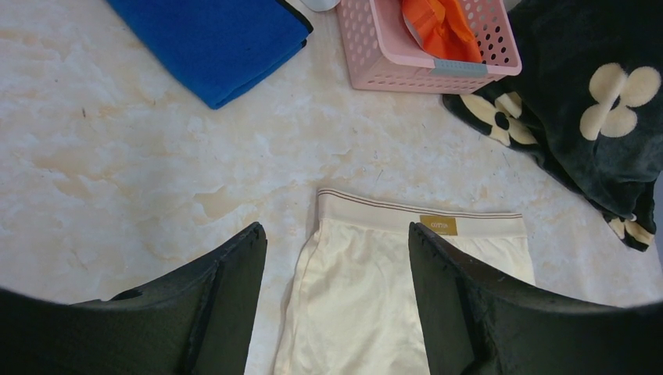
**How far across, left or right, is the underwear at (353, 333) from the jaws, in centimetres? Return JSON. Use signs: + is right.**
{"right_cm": 1.6}

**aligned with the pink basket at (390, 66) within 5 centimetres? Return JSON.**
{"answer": false}

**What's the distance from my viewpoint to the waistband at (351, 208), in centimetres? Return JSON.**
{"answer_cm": 36.7}

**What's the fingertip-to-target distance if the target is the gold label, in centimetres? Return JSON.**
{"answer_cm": 30.2}

